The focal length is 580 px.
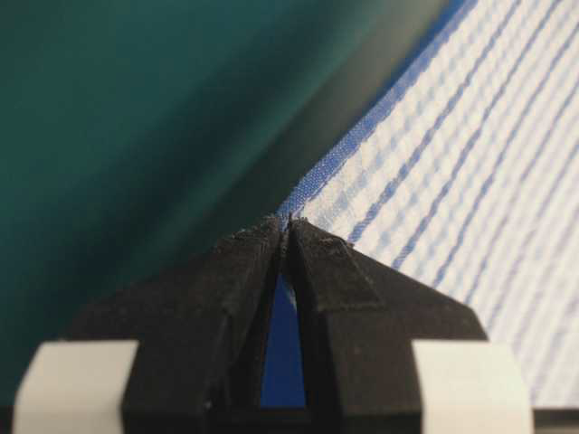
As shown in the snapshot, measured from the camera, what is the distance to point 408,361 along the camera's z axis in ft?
0.27

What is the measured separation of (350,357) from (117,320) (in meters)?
0.04

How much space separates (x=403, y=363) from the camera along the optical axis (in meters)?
0.08

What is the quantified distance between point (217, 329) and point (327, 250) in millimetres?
44

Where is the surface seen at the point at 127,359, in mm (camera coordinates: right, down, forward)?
(-21, 21, 81)

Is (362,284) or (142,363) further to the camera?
(362,284)

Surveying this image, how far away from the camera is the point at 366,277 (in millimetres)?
109

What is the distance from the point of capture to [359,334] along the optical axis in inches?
3.50

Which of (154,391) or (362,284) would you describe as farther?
(362,284)

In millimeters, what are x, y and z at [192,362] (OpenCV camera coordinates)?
(-12, 21, 83)

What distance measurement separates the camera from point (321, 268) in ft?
0.38

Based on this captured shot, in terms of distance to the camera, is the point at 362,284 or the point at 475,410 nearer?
the point at 475,410

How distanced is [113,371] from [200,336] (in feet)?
0.05

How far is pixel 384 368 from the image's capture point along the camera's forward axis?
8.2 centimetres

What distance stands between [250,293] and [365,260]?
0.03 meters

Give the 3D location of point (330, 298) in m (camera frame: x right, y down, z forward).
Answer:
(0.009, 0.015, 0.100)

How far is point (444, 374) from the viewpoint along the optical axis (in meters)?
0.08

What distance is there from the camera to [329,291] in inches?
4.05

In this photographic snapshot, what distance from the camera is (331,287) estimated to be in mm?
105
